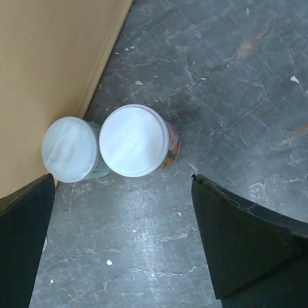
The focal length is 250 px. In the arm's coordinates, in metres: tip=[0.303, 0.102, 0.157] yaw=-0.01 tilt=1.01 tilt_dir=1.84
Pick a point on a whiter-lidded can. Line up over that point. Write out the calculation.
Whiter-lidded can: pixel (133, 140)
Spot straight below the gripper: (174, 177)
Error right in the picture ≈ -0.020 m
Error up in the picture ≈ 0.034 m
Picture right, in the arm's axes = (cos(yaw), sin(yaw)) = (cos(-0.01), sin(-0.01)) = (1.000, -0.010)
Picture up, in the arm's axes = (-sin(yaw), cos(yaw)) = (0.010, 1.000)
Move = error right * picture right + error up * picture up = -0.020 * (1.000, -0.010) + 0.034 * (0.010, 1.000) = (-0.020, 0.034) m
Goal = tip + move = (0.303, 0.102) + (-0.020, 0.034) = (0.283, 0.136) m
Length of the move = sqrt((-0.020)^2 + 0.034^2) = 0.039 m
Lined up to begin with (within 0.02 m)? 0.039 >= 0.02, so no
